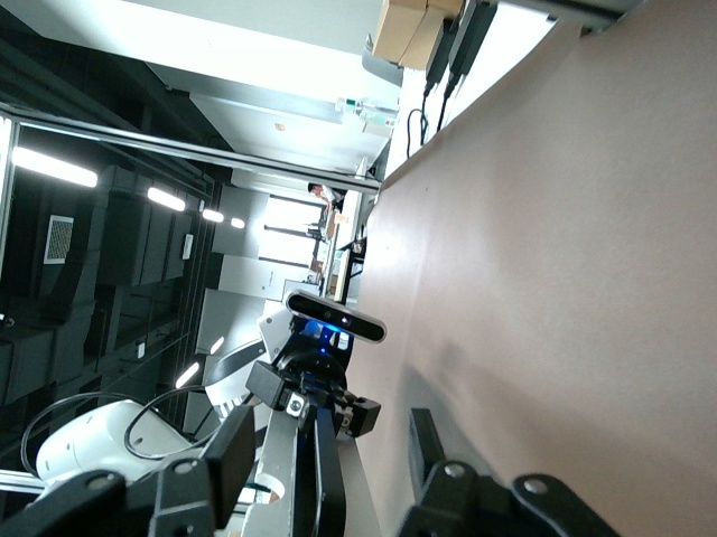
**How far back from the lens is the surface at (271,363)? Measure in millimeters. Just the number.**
426

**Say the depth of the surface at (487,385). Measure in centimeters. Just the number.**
38.3

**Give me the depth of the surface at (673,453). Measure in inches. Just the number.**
7.4

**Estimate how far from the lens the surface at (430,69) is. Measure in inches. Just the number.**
34.1

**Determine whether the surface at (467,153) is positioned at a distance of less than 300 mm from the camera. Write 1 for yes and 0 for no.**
0

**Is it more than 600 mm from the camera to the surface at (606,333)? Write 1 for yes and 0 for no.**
0

